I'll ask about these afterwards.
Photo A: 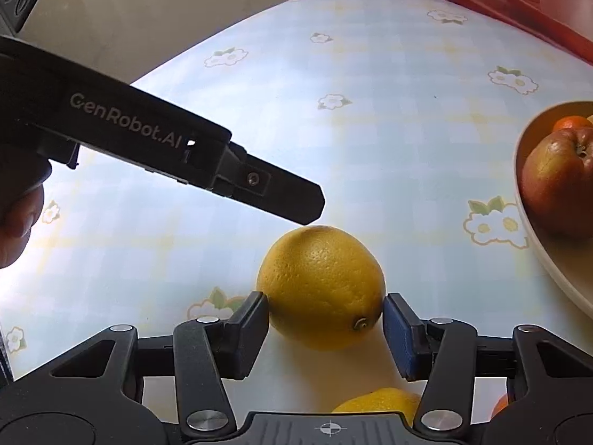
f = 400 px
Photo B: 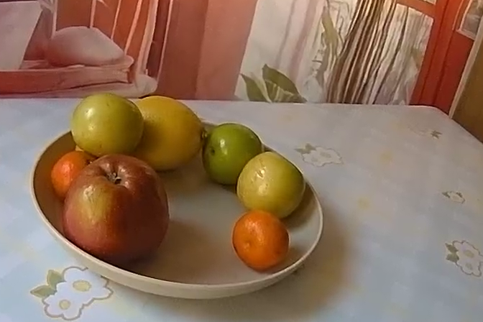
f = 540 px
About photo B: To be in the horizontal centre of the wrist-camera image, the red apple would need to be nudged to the right.
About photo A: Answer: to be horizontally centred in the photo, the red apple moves left.
